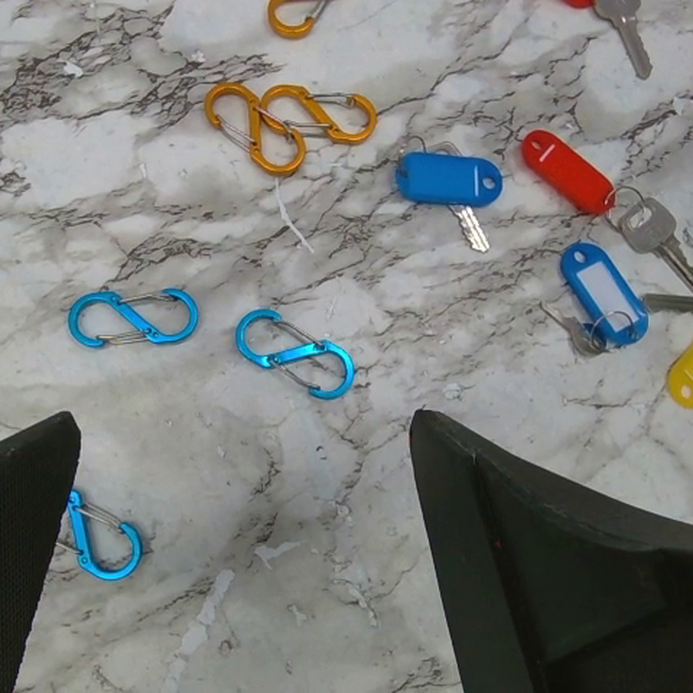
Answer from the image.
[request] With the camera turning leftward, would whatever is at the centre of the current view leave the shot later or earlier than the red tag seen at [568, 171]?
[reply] Later.
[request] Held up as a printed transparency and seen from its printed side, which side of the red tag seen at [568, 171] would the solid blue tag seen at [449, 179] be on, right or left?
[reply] Left.
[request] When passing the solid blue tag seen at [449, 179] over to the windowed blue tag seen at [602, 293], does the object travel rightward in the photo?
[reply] Yes.
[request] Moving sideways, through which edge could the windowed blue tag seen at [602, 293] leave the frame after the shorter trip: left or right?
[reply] Right.
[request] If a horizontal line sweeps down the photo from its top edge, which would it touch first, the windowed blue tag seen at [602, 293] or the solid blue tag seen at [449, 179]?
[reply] The solid blue tag.
